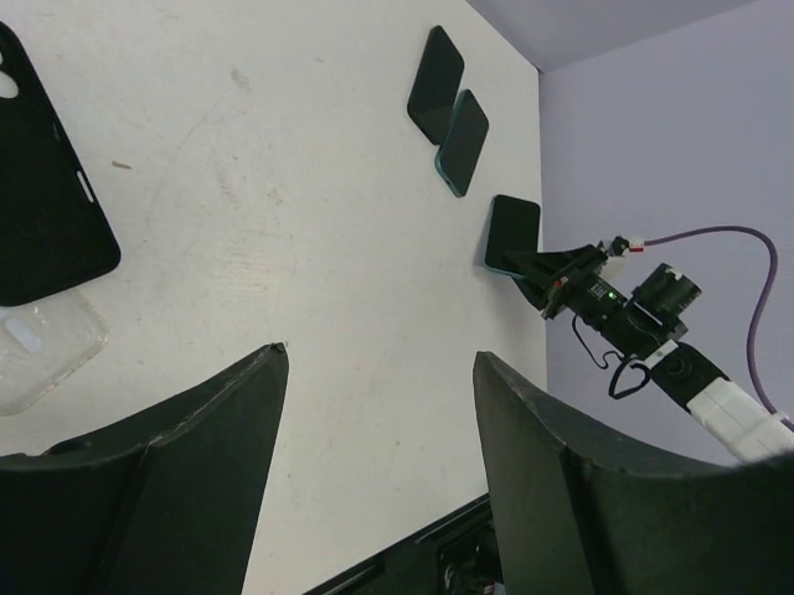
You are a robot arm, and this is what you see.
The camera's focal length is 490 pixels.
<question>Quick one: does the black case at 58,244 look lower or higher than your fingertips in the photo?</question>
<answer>Higher</answer>
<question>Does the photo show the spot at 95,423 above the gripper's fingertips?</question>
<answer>Nope</answer>
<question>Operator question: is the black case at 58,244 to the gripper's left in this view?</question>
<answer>Yep</answer>
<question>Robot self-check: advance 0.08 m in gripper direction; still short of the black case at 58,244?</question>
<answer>Yep</answer>
